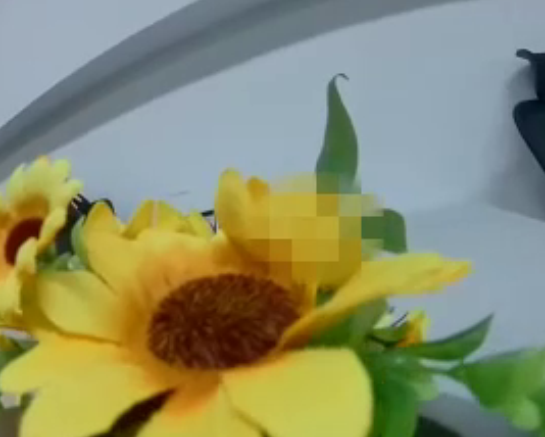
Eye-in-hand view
depth at the spot at (194, 3):
74.7 cm.
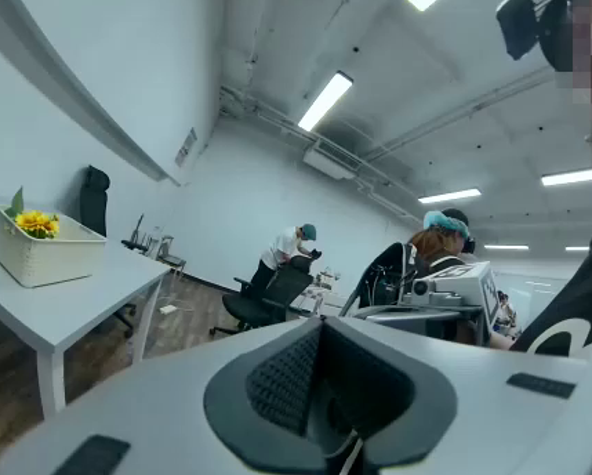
depth at the spot at (344, 263):
418.8 cm.
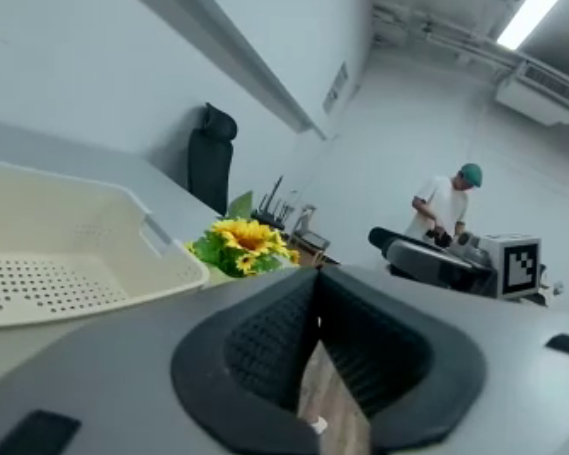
depth at the spot at (312, 184):
324.2 cm.
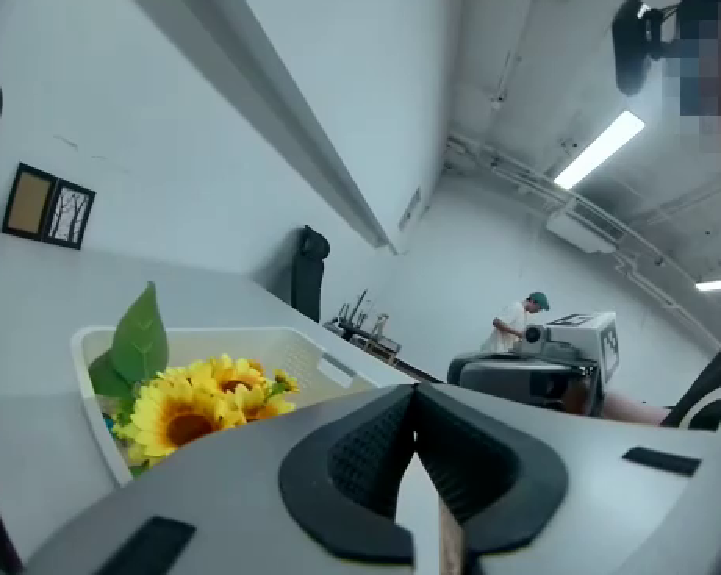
depth at the spot at (416, 433):
10.1 cm.
